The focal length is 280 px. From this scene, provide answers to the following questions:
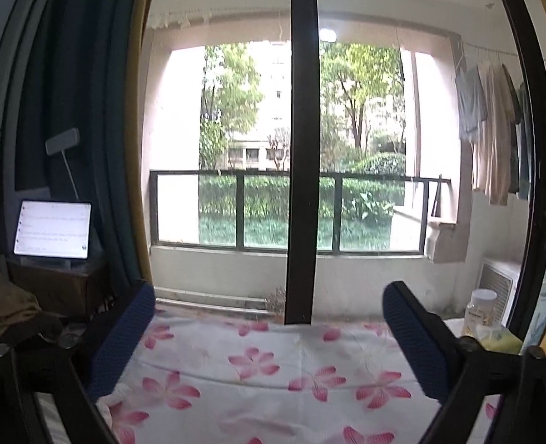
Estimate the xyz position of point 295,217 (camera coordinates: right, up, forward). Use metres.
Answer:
(0.054, 0.010, 0.668)

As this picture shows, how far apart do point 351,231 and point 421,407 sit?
71.99 inches

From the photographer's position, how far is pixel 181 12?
1.47 metres

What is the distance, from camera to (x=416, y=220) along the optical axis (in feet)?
6.77

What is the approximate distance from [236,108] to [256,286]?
52.75 inches

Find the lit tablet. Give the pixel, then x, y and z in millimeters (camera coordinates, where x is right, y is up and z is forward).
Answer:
(52,229), at (-571, -29, 565)

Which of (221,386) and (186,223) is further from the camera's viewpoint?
(186,223)

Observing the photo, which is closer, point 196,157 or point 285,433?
point 285,433

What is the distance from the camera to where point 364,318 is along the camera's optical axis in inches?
79.07

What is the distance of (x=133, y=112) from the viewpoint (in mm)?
540

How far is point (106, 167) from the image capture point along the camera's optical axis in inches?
22.12

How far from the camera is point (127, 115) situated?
1.757ft

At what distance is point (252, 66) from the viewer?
6.211 feet

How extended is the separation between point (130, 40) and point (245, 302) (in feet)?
6.19

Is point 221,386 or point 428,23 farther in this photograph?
point 428,23

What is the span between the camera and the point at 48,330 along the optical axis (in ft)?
1.32

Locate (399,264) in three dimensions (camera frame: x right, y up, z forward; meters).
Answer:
(0.960, -0.328, 1.959)

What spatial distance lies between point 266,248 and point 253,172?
22.99 inches
